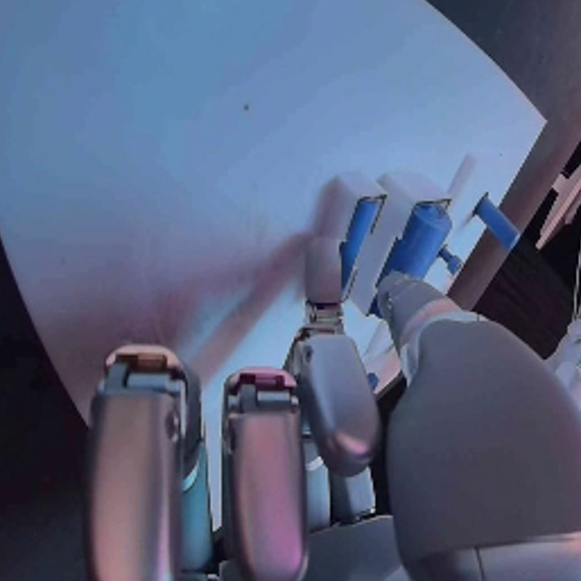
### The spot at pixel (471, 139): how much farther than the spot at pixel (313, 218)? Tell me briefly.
Approximately 3.5 cm.

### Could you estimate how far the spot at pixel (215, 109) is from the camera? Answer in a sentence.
It's 7.9 cm away.

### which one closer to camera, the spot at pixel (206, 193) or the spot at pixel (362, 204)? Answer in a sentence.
The spot at pixel (206, 193) is nearer.

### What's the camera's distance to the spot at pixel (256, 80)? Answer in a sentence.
Its depth is about 8.1 cm.

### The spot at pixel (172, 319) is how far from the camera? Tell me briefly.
Somewhere near 11.2 cm.

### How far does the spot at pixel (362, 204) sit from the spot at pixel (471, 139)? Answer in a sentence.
It comes to 10.6 cm.

